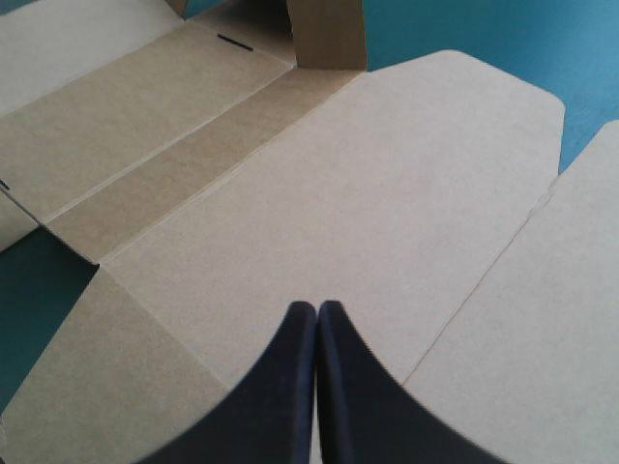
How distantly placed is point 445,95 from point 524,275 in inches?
7.94

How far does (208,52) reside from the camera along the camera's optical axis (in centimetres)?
50.8

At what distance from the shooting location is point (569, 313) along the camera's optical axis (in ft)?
0.933

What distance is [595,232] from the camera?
1.065 ft

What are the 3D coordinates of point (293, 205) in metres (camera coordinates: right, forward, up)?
(-0.011, 0.353, 0.003)

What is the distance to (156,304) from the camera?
0.987 ft

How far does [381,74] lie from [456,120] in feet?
0.311

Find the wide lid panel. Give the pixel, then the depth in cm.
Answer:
(338, 174), 37.4 cm

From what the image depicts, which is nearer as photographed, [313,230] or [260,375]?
[260,375]

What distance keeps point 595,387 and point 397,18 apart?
0.430 metres

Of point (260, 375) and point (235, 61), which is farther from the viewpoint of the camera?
point (235, 61)

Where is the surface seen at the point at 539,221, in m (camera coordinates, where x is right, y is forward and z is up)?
(0.160, 0.333, -0.008)

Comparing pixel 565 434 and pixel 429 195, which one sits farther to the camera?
pixel 429 195

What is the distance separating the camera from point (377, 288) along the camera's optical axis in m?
0.302

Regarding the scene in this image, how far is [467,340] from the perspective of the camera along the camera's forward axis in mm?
276

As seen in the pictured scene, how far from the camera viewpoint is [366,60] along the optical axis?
46.6 centimetres

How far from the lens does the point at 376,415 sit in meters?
0.072

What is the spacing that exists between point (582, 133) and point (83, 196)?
40.0cm
